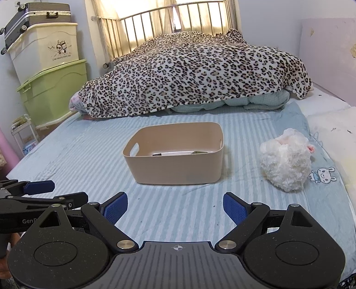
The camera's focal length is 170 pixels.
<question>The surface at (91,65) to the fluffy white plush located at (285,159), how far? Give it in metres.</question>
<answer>1.88m.</answer>
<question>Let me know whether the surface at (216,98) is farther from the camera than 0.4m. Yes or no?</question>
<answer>Yes.</answer>
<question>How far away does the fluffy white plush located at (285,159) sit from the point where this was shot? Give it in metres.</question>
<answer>0.39m.</answer>
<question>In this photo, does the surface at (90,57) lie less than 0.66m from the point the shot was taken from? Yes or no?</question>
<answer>No.</answer>
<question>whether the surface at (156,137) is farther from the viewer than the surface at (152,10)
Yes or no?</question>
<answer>No.</answer>
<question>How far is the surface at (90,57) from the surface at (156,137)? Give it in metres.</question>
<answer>1.48m.</answer>
